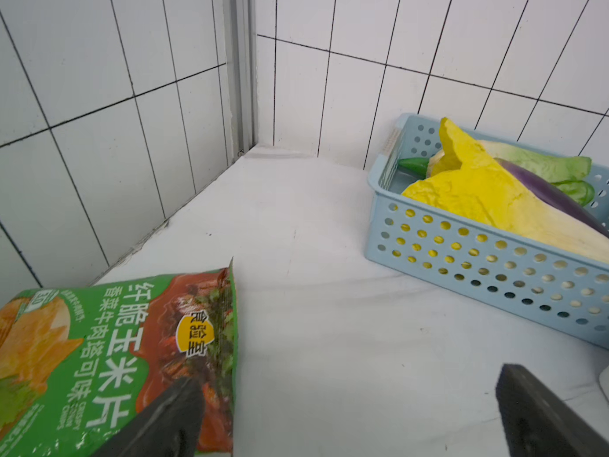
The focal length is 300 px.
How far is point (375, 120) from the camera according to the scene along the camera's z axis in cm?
40.4

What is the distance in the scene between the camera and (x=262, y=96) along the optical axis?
0.441 m

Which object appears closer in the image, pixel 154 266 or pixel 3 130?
pixel 3 130

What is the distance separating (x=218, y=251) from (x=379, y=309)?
0.156m

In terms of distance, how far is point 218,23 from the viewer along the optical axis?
0.369 metres

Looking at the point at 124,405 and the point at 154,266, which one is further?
the point at 154,266

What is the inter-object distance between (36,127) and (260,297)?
19.9cm

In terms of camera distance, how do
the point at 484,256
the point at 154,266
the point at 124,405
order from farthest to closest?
the point at 154,266 > the point at 484,256 > the point at 124,405

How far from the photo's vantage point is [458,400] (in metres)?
0.203

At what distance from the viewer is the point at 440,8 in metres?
0.315

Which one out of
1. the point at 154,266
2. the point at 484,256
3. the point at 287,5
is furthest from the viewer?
the point at 287,5

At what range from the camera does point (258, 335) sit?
0.230 m

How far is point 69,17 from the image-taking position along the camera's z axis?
0.228 metres

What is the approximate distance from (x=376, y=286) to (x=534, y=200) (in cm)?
15.0

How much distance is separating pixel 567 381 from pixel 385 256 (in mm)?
166

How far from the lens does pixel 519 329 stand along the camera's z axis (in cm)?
24.8

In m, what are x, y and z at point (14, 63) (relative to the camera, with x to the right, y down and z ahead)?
(-0.186, -0.100, 0.209)

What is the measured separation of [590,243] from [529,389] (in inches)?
9.01

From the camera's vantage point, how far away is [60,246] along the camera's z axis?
0.891ft

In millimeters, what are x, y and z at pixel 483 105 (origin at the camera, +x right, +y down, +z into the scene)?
(227, -146, 350)

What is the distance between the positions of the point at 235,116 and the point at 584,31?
0.431 meters

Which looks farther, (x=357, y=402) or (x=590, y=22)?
(x=590, y=22)

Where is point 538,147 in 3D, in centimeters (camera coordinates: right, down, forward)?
(28.5, -9.2, 33.1)
